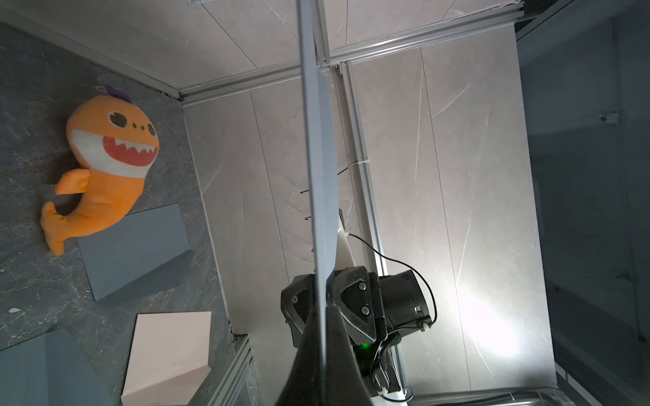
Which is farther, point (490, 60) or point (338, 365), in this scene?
point (490, 60)

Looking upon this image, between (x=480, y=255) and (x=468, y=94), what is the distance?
0.43m

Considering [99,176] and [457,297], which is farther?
[457,297]

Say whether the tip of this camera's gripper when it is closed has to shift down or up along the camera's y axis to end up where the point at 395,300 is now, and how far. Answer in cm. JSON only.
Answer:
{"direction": "down", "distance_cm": 7.3}

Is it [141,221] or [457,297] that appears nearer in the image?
[141,221]

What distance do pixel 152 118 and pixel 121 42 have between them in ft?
0.46

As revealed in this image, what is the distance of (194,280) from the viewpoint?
1.844 feet

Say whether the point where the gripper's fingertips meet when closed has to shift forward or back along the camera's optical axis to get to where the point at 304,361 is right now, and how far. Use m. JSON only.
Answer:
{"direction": "back", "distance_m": 0.029}

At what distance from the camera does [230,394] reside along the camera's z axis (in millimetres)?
611

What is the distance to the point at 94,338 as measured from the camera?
0.34 meters

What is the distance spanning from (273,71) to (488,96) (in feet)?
1.99

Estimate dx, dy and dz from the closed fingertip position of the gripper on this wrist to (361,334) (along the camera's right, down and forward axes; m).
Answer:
(0.033, 0.068, 0.109)

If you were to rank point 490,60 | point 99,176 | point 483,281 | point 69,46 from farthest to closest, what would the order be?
1. point 483,281
2. point 490,60
3. point 69,46
4. point 99,176

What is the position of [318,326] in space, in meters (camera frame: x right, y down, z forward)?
(-0.002, 0.041, 0.075)

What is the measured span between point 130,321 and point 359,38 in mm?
756

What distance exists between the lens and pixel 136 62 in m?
0.50

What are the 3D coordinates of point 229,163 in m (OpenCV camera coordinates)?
(-0.300, -0.091, 0.720)

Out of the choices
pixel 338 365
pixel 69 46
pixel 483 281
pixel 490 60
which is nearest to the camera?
pixel 338 365

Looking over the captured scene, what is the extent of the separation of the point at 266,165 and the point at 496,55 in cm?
71.0

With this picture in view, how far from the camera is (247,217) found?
0.73 m

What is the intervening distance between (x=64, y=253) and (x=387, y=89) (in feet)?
2.43

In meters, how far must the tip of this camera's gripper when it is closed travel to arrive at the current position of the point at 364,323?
0.13

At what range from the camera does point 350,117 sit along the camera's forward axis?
0.65 m

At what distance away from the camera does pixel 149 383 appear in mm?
404

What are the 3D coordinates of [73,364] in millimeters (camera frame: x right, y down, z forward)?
(-342, 218, 309)

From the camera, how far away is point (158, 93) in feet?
1.82

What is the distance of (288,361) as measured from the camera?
0.76m
